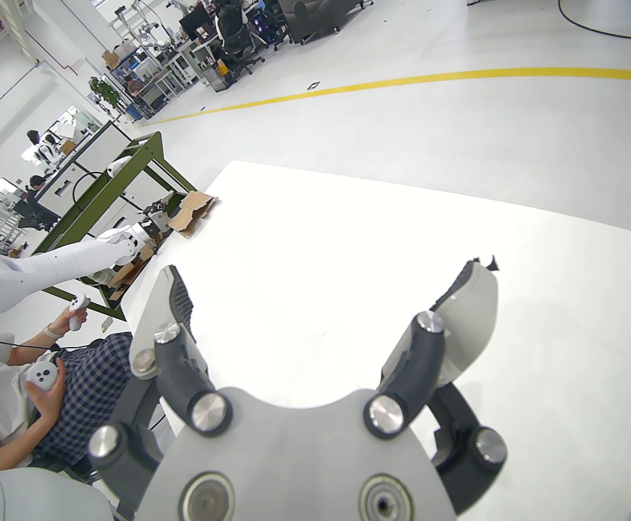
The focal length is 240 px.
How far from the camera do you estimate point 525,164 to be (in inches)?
38.54

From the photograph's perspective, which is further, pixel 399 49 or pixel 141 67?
pixel 141 67

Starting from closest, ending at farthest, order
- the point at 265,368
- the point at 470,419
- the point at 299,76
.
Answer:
the point at 470,419
the point at 265,368
the point at 299,76

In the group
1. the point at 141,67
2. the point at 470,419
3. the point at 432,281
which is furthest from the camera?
the point at 141,67

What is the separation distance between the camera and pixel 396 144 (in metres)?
1.403

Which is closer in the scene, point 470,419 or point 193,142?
point 470,419

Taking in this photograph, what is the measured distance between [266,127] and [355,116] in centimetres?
94.0

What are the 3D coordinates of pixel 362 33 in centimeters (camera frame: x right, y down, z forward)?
(59.5, -246.8, 260.9)

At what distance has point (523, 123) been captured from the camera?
109.2 centimetres

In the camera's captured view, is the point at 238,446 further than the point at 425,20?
No

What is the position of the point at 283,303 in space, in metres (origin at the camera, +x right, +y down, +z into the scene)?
(-0.051, 0.101, 0.424)

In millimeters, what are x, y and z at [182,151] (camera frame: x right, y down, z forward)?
(-1590, -1166, 2840)

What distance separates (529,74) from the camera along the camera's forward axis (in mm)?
1238

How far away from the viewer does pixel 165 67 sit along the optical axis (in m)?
3.736

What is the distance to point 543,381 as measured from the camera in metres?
0.218

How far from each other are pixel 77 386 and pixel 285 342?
0.549m

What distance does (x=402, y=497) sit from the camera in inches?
1.82

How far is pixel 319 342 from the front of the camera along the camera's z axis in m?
0.357

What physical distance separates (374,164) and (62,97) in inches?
229.82

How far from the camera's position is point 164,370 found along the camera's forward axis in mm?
67

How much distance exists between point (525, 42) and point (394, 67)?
91.0cm

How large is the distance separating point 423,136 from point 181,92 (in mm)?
4698

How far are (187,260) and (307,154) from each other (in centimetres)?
135.4
